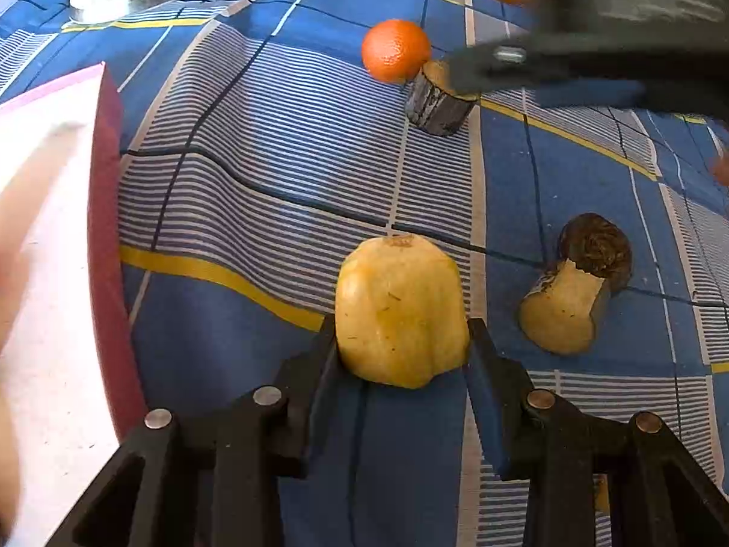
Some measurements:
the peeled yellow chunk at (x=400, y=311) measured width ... 3.7 cm
